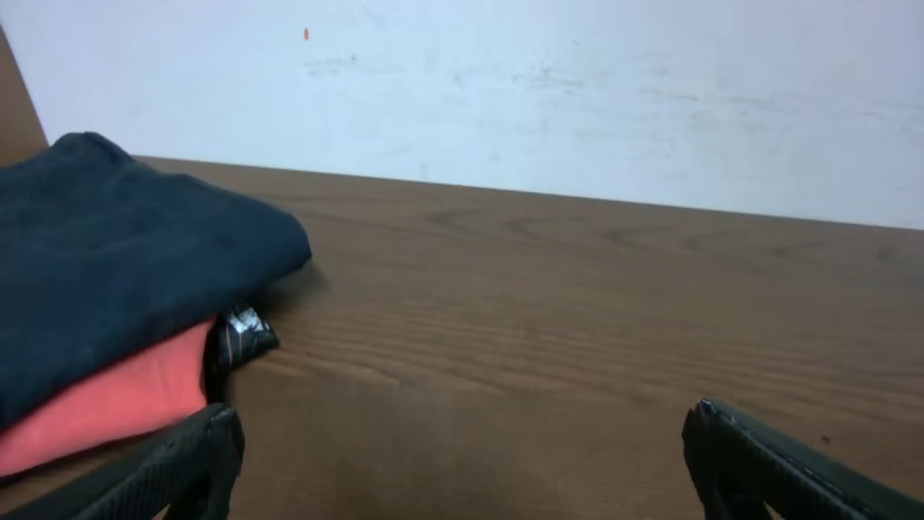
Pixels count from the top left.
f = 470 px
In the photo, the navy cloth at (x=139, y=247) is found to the left of the gripper.
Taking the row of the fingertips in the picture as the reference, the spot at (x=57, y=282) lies above it.
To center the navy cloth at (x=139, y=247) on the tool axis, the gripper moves 7.9 inches to the left and 1.8 inches down.
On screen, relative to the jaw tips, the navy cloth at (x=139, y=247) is higher.
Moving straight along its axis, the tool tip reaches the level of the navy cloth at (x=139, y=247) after 7.4 inches.
